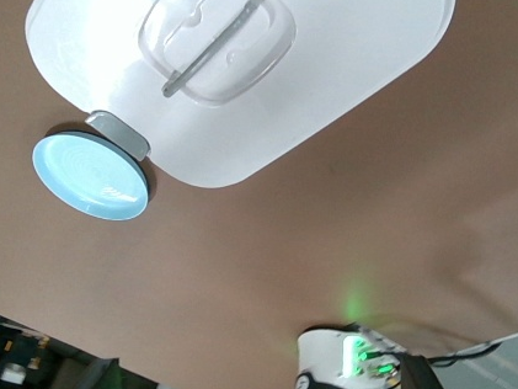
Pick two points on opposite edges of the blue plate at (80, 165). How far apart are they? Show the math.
Real size ≈ 18.4 cm
Edges: (38, 144), (145, 205)
Size in pixels = √((145 - 38)² + (205 - 144)²) = 123 px
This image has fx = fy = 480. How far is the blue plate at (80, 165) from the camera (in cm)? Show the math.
Depth = focal length · real size / size in pixels = 480 · 18.4 / 123 = 71.8 cm
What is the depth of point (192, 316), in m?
1.073
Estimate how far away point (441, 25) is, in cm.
33.7
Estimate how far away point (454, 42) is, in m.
0.504
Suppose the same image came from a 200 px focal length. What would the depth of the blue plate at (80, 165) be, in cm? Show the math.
Depth = focal length · real size / size in pixels = 200 · 18.4 / 123 = 29.9 cm
